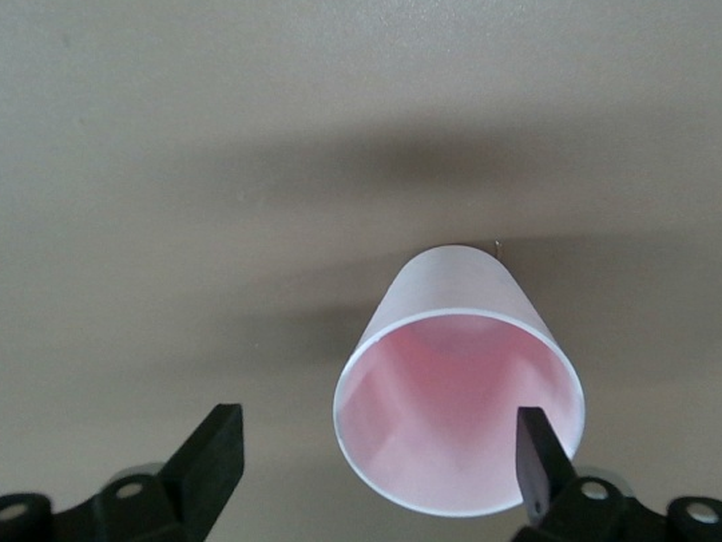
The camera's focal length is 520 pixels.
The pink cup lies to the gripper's right.
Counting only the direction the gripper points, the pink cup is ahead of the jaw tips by 2.9 inches.
